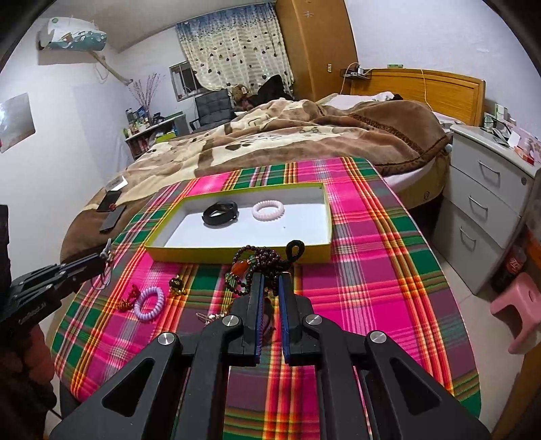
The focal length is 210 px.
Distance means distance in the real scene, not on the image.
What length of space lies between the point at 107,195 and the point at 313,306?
100.5 cm

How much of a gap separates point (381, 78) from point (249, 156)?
4.693 ft

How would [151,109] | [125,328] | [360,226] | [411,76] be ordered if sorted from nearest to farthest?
1. [125,328]
2. [360,226]
3. [411,76]
4. [151,109]

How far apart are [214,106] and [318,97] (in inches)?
51.55

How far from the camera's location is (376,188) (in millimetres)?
360

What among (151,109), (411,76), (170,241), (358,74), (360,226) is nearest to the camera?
(360,226)

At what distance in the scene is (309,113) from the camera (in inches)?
48.42

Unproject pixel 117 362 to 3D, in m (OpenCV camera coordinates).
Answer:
(-0.189, 0.168, 0.165)

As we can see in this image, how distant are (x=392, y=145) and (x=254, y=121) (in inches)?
37.85

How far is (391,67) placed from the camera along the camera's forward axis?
1032 mm

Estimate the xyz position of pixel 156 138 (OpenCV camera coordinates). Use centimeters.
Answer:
(-138.2, -108.5, 211.4)

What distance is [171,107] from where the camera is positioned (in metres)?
2.253

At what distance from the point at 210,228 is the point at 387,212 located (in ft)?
0.985

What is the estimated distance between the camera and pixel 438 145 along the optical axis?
1.803 feet

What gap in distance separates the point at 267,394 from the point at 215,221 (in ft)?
0.901

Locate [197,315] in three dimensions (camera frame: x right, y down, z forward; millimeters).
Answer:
(-82, 102, 215)

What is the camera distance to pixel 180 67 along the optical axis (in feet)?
6.489

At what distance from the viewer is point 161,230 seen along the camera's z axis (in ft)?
1.107

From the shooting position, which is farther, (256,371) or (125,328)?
(125,328)

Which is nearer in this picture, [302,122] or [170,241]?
[170,241]

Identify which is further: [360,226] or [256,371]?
[360,226]

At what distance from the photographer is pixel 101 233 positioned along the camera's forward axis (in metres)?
0.572

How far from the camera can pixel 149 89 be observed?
6.645 ft
